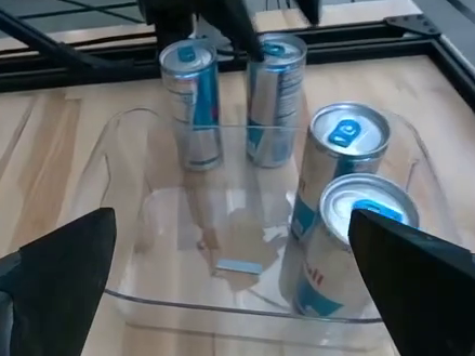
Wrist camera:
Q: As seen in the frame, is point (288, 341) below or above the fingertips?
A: Point (288, 341) appears below the fingertips in the frame.
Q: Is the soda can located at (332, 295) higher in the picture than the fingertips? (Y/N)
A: N.
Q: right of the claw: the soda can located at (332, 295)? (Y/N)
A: Y
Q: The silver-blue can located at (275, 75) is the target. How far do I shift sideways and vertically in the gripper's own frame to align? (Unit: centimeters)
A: Move the gripper 5 cm to the right and 2 cm up.
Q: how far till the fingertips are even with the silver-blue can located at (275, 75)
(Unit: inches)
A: It's 9 in.
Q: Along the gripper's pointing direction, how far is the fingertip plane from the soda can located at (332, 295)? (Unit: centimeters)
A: Roughly 8 cm.
